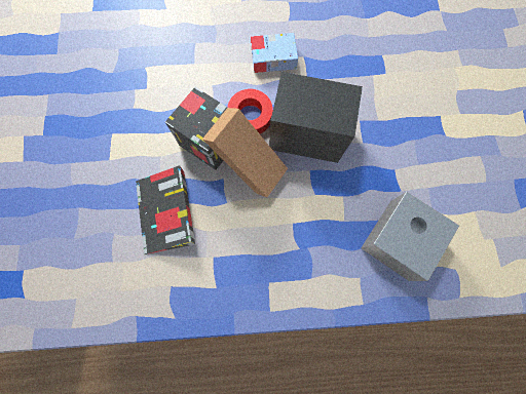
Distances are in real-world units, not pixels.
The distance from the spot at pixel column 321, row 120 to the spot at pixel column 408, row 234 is 15.7 cm.
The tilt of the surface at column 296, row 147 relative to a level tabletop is 90°.
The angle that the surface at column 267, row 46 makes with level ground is 0°.
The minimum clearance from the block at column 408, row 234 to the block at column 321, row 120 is 8.2 cm.
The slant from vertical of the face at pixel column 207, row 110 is 90°.
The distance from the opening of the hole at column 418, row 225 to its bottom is 1.4 cm.
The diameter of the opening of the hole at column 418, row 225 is 1.9 cm.
